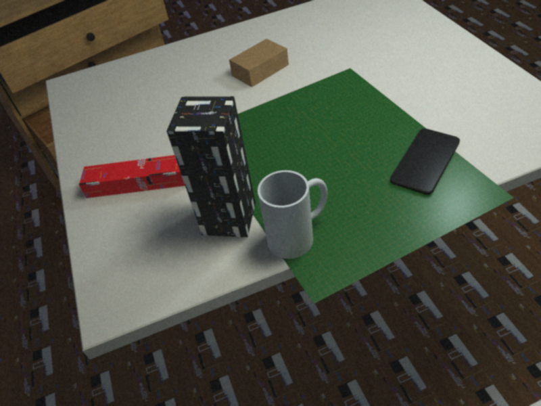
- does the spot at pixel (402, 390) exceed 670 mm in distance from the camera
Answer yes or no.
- Yes.
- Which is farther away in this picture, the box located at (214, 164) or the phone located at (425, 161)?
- The phone.
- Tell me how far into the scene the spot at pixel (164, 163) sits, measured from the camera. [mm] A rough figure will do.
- 854 mm.
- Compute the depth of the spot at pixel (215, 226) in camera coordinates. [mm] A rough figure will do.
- 758 mm.
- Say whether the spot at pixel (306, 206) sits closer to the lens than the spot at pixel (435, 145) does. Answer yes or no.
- Yes.
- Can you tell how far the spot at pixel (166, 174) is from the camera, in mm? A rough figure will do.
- 837 mm.
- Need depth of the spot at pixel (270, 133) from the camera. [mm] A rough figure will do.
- 930 mm.
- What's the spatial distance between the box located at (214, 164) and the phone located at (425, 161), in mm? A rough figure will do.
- 371 mm.
